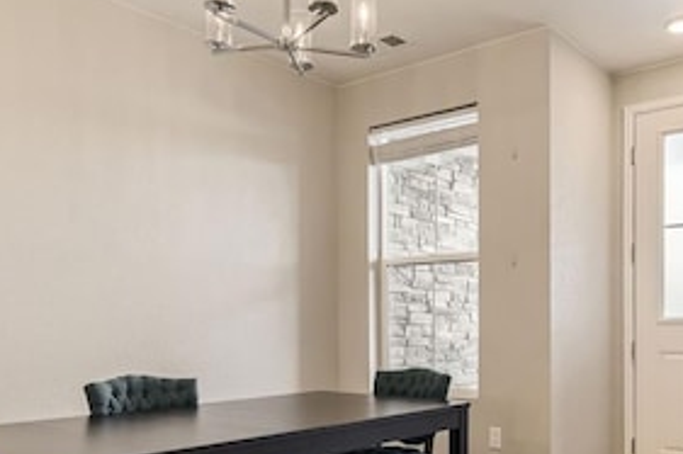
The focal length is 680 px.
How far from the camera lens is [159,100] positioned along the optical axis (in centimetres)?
402

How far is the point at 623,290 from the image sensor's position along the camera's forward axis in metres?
4.25

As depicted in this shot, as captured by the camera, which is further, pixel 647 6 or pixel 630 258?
pixel 630 258

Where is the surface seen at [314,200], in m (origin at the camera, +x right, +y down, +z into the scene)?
(-0.15, -0.16, 4.81)

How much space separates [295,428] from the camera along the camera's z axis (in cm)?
227

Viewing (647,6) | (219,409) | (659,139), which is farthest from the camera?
(659,139)

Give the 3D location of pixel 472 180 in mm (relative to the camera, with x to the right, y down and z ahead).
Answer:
(861, -282, 4402)

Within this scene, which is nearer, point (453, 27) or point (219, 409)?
point (219, 409)

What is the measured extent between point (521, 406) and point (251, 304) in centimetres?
176

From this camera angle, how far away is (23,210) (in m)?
3.44

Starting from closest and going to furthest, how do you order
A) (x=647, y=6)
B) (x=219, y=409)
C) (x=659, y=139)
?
(x=219, y=409) → (x=647, y=6) → (x=659, y=139)

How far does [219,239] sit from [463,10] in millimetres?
1875

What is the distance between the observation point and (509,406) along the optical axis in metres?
3.79

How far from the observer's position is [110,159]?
3.78 meters

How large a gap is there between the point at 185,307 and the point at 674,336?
295 cm

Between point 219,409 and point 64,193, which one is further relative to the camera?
point 64,193

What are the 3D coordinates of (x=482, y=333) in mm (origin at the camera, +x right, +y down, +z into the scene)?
(859, 649, 3997)

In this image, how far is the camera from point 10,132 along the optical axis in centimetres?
346

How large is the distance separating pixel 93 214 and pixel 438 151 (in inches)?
82.1

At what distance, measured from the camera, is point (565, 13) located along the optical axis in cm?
373

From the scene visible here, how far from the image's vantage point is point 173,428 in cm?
235

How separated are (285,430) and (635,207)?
3.04 meters

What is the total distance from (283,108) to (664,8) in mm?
2356
